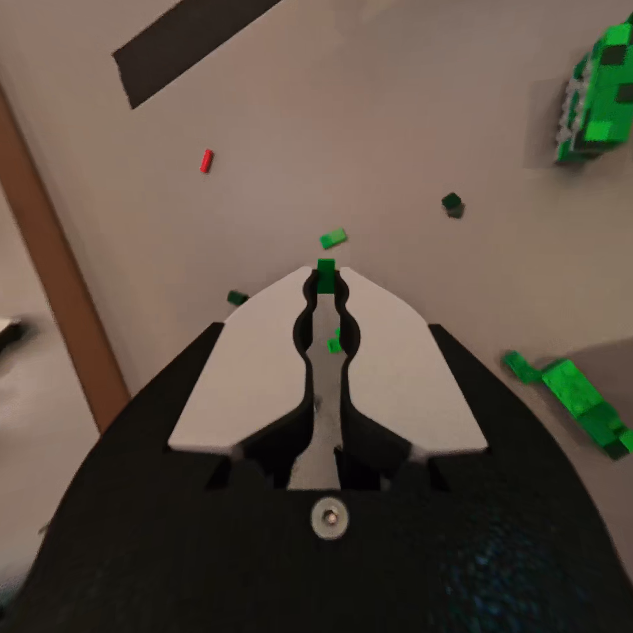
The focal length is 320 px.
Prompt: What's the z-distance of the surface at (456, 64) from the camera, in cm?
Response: 17.6 centimeters.

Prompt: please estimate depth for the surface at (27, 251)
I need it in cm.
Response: 22.3 centimeters.

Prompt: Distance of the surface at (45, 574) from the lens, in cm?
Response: 5.1 centimeters.

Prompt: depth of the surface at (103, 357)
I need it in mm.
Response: 239 millimeters.

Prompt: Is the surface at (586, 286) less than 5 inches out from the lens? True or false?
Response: False.

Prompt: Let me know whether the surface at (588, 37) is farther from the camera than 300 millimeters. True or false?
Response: False.

